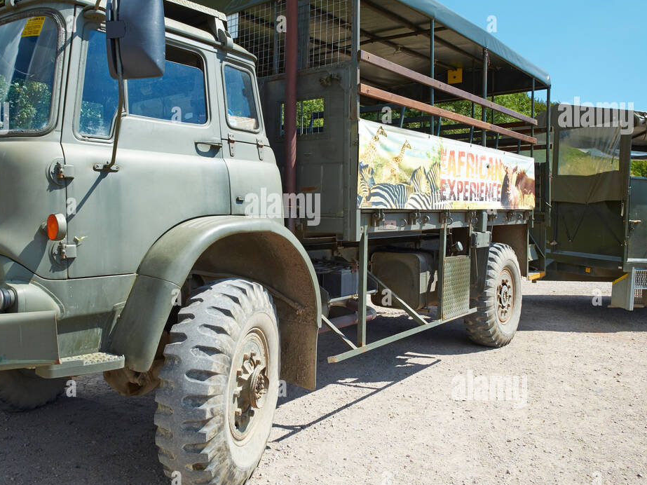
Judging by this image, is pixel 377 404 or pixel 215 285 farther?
pixel 377 404

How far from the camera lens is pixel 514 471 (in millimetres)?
4006

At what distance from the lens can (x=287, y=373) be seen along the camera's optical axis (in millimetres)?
4278

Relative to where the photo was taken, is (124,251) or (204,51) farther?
(204,51)

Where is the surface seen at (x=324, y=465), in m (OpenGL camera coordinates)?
(0.00, -1.50, -3.95)

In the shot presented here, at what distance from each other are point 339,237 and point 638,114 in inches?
260

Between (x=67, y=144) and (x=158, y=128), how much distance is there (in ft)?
1.95

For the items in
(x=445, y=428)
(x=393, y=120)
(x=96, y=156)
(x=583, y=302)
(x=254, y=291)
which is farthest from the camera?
(x=583, y=302)

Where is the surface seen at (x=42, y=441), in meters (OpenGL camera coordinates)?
(-2.05, -1.45, -4.13)

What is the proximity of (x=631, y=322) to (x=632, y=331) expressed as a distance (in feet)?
2.86

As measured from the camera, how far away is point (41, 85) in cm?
292

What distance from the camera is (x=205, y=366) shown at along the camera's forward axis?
3.06m

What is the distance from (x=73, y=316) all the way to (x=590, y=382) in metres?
5.29

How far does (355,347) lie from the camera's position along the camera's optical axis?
4.77m

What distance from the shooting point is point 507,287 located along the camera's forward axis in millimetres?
7618

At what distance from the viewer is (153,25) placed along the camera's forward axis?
8.63 ft

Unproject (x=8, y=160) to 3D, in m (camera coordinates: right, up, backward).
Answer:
(-1.53, 0.40, -2.74)

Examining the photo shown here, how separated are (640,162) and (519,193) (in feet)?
13.8

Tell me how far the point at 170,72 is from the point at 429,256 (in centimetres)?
363

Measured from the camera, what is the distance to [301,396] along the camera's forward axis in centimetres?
537

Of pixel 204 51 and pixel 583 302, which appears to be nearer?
pixel 204 51

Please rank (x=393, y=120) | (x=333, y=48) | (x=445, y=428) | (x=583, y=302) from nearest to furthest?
1. (x=445, y=428)
2. (x=333, y=48)
3. (x=393, y=120)
4. (x=583, y=302)

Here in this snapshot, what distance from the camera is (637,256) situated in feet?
30.6
